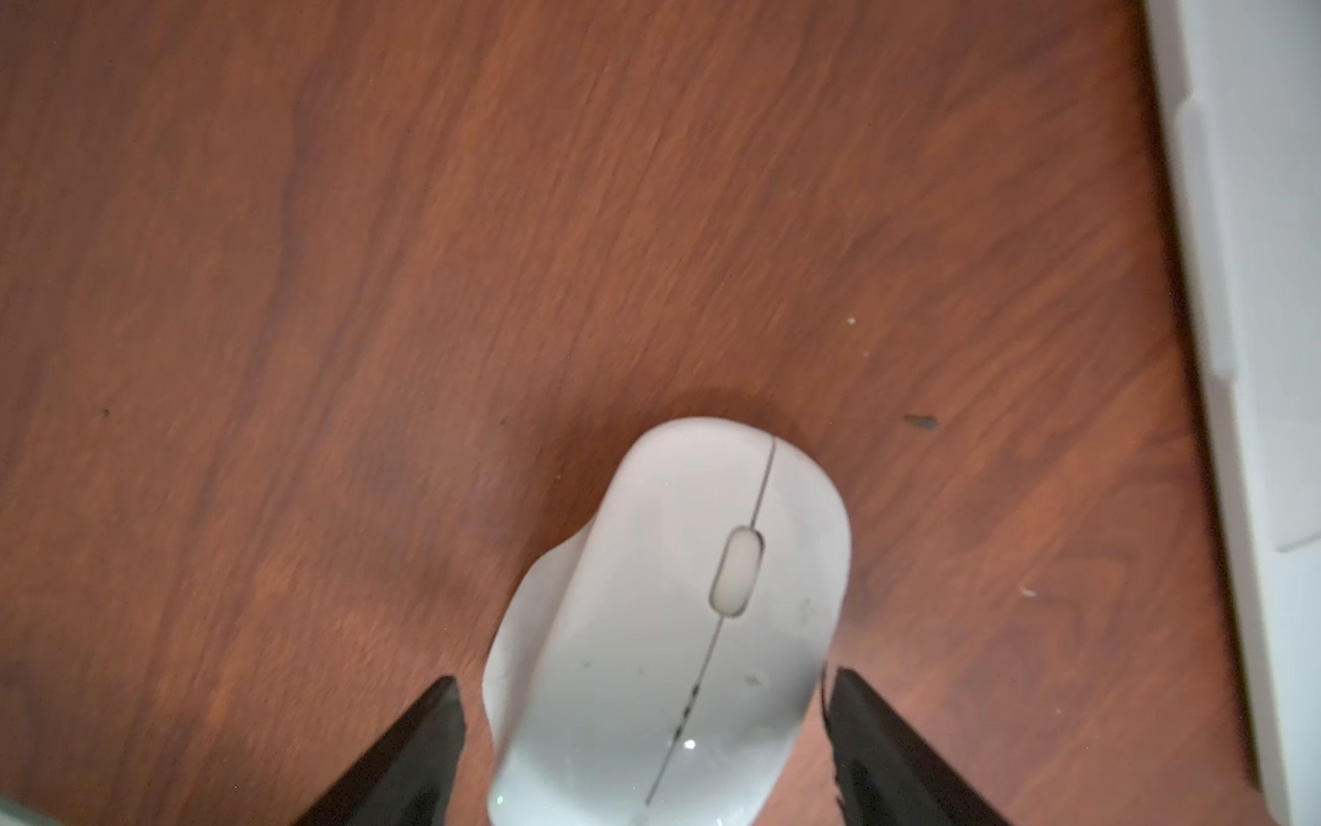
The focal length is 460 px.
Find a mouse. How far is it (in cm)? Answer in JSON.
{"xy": [680, 608], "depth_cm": 8.5}
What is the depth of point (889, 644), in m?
0.118
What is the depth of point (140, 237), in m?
0.098
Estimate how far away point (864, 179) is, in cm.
9.6
